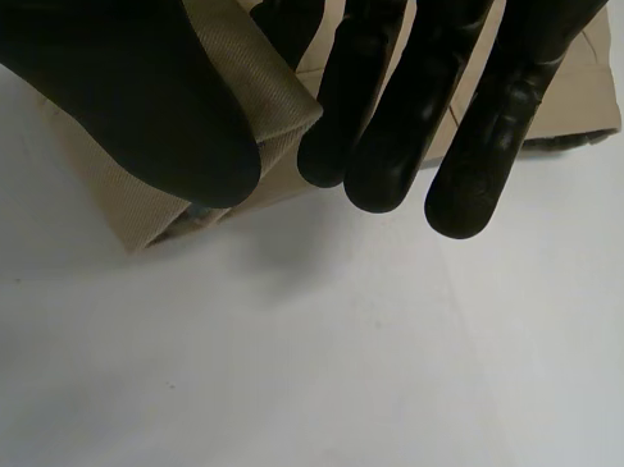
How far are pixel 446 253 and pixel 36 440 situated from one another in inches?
6.93

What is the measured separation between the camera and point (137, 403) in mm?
137

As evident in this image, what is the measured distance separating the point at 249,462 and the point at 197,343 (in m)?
0.039

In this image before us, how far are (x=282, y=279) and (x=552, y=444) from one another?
0.178 m

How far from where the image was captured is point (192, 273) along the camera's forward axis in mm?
154

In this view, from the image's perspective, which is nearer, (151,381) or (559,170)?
(151,381)

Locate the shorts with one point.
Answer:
(277, 100)

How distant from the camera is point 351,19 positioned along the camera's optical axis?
5.19 inches

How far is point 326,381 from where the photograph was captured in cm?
17.5

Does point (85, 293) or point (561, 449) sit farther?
point (561, 449)

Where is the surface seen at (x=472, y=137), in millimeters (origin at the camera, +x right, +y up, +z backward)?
(37, 22, -117)

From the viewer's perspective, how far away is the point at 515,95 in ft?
0.382

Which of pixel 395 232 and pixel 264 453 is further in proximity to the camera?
pixel 395 232

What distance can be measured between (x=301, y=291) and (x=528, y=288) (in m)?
0.153

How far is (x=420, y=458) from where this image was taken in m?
0.196

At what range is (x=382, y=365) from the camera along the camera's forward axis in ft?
0.634

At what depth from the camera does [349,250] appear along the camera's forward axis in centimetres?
19.6

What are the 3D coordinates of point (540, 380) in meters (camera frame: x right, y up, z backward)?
(0.116, -0.075, -0.259)
